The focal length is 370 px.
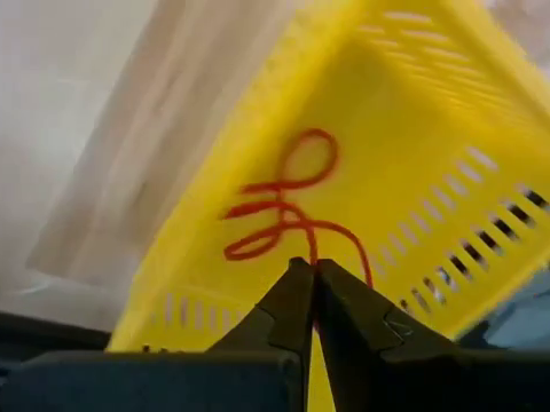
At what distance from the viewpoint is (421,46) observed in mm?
97

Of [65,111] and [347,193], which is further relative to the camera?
[347,193]

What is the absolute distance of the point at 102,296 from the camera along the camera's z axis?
0.17 meters

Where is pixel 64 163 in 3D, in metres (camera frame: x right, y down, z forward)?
(-0.072, -0.015, 0.128)

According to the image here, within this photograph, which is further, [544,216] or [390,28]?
[544,216]

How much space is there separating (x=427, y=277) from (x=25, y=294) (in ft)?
0.56

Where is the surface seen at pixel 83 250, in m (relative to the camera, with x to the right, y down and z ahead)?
(-0.079, 0.018, 0.152)

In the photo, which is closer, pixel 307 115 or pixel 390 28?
pixel 390 28

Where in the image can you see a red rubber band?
(314, 247)

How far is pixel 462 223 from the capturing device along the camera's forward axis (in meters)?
0.14

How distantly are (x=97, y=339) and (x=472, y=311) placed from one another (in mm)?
171

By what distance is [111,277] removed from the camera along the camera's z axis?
0.17m

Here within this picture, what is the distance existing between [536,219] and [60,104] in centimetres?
16.0

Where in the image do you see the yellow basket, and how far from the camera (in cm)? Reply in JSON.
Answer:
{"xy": [414, 172], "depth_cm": 15.8}

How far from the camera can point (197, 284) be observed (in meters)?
0.17

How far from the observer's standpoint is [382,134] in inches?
5.68

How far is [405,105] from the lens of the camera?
138 mm

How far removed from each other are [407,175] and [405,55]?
5.8 cm

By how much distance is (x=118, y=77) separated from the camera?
0.377 feet
